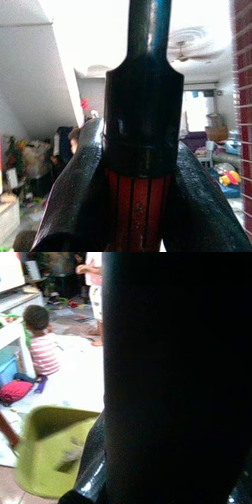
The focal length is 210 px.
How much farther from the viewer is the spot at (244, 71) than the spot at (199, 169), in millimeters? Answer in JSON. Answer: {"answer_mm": 534}
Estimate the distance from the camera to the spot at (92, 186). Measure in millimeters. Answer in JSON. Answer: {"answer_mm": 56}
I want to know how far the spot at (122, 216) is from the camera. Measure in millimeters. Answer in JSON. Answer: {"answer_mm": 63}
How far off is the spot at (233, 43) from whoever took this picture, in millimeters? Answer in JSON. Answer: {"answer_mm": 628}
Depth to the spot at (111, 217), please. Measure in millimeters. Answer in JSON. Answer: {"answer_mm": 64}
